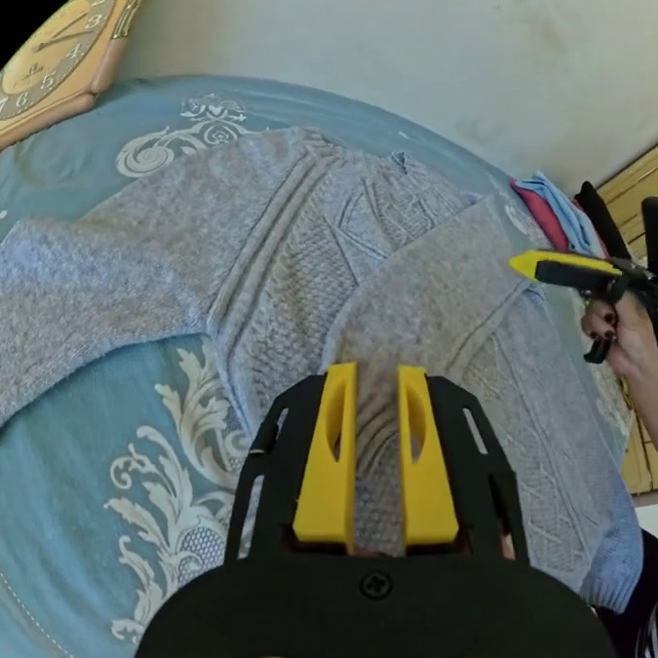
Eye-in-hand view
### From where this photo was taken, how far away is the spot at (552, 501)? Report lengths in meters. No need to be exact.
Somewhere near 0.17 meters.

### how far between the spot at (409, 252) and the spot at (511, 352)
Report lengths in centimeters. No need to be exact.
15 centimeters

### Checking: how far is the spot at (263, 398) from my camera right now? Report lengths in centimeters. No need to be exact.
Looks like 14 centimeters.

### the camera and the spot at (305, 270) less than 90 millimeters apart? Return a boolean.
False

